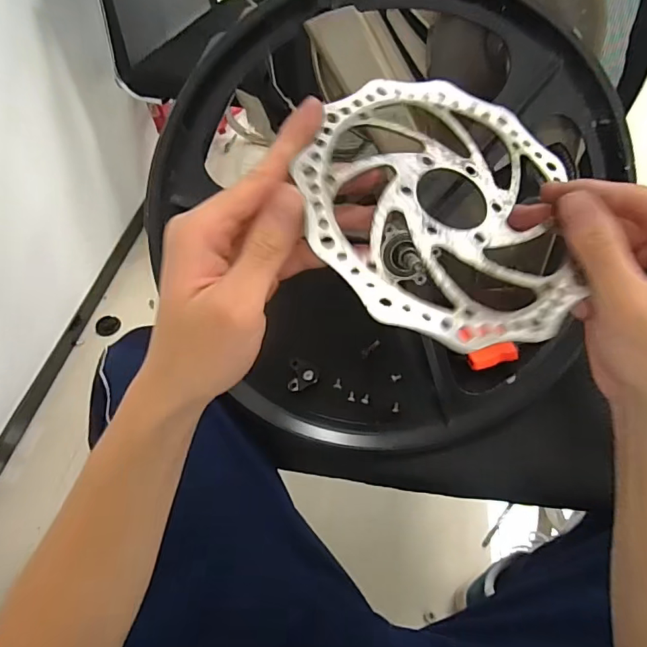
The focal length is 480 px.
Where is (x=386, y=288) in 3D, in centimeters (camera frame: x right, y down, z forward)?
(2.7, -1.5, 20.3)

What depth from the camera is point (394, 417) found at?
501mm

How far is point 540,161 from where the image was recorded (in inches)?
10.40

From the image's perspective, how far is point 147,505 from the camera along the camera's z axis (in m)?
0.258

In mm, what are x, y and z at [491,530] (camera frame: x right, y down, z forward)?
(287, 354, 820)

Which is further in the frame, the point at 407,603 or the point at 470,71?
the point at 407,603

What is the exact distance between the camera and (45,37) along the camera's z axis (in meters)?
0.911

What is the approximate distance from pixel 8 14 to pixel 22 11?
55 millimetres

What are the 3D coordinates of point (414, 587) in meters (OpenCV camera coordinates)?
(0.150, 0.436, 0.789)

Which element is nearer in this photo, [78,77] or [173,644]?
[173,644]

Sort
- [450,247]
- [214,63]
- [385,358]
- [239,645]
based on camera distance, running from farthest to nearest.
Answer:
[385,358], [239,645], [214,63], [450,247]

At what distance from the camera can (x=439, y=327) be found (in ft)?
0.663

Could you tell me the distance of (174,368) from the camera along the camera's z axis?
0.724 feet

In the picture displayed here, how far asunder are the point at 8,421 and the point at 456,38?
3.163 feet

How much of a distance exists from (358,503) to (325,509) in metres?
0.067

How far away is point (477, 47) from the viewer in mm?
411

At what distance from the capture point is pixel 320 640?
0.419m

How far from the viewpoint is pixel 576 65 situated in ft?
1.242

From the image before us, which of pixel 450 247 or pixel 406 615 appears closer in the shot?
pixel 450 247

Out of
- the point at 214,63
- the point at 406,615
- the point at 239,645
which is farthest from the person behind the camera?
the point at 406,615

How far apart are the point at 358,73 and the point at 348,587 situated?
501 mm

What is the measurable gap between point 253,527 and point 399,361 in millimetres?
226

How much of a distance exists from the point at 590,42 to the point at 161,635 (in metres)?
0.606
